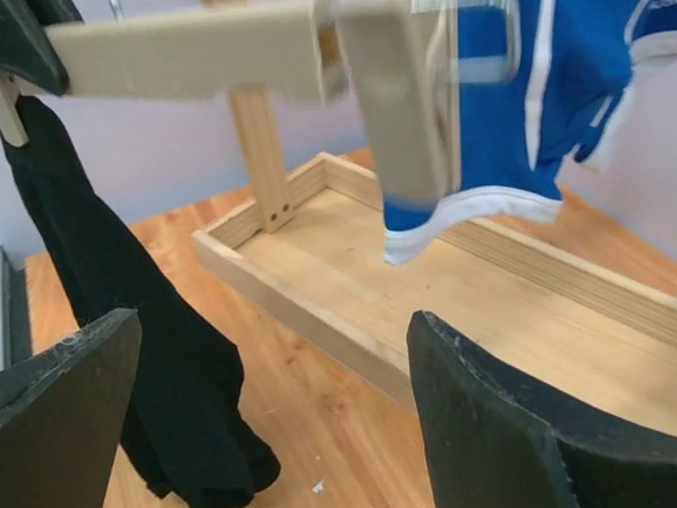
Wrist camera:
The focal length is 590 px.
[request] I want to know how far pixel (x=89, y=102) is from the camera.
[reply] It's 0.732m away.
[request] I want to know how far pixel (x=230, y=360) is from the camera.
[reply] It's 0.383m away.
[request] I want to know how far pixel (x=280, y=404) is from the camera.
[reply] It's 0.577m away.
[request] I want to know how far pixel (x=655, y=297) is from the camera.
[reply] It's 0.584m away.
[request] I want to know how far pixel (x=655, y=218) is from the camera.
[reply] It's 0.699m away.
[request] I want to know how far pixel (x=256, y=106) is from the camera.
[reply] It's 0.655m away.
